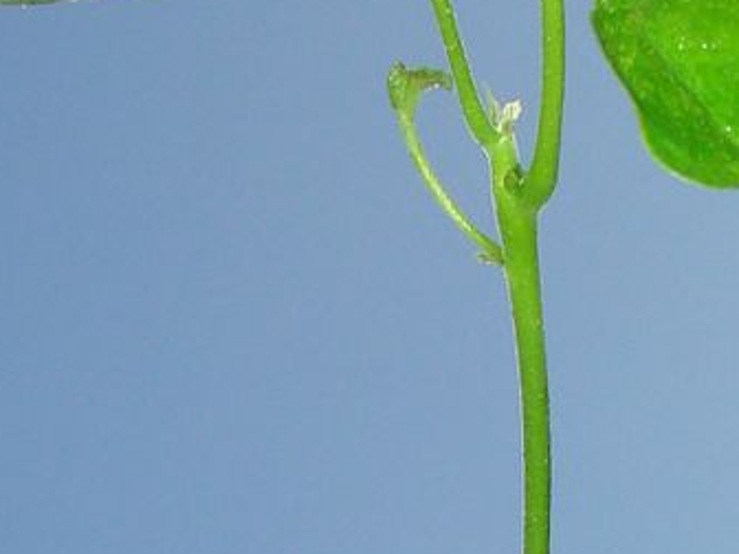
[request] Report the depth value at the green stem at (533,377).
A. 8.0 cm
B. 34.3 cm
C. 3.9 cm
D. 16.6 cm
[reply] B. 34.3 cm
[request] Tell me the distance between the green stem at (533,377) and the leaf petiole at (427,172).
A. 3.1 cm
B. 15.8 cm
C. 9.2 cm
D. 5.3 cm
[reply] A. 3.1 cm
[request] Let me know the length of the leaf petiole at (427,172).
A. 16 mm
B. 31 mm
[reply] B. 31 mm
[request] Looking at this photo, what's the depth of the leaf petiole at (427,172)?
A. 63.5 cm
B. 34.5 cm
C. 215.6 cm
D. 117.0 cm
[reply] B. 34.5 cm
